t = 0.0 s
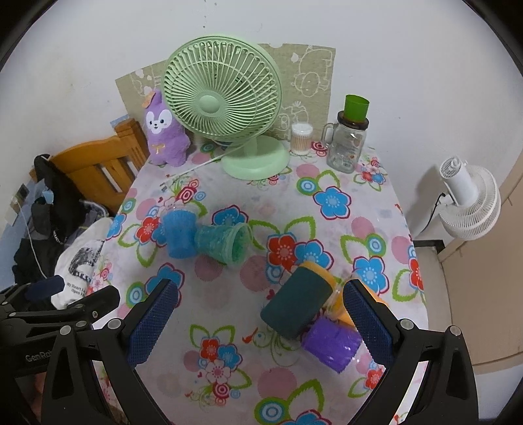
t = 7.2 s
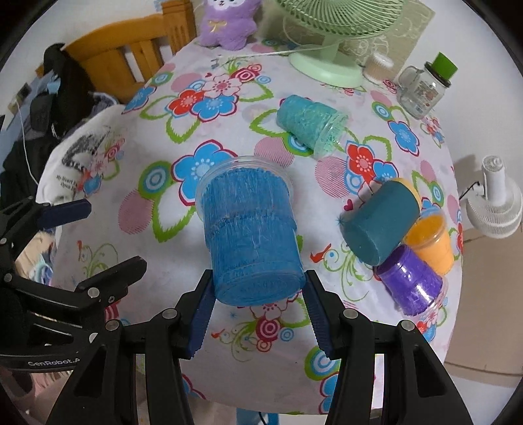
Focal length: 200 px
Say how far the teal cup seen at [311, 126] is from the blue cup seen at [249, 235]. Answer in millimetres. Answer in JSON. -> {"value_mm": 177}
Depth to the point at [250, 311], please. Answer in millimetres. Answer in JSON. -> {"value_mm": 205}
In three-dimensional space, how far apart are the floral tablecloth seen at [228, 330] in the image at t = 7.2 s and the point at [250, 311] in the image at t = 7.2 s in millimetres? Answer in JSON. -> {"value_mm": 33}
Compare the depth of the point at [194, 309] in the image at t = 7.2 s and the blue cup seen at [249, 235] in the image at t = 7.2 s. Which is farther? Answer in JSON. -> {"value": "blue cup seen at [249, 235] in the image at t = 7.2 s"}
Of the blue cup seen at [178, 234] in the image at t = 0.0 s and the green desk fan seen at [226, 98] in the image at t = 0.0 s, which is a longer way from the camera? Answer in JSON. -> {"value": "blue cup"}
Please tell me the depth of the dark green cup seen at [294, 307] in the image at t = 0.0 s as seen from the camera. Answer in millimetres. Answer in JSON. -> {"value_mm": 249}
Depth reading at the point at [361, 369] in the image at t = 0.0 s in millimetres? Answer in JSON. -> {"value_mm": 223}
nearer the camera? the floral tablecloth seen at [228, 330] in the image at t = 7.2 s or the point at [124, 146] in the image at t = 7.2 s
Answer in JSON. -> {"value": "floral tablecloth seen at [228, 330] in the image at t = 7.2 s"}
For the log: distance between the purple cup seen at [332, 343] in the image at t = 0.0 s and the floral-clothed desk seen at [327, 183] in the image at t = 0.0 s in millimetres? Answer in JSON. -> {"value_mm": 340}
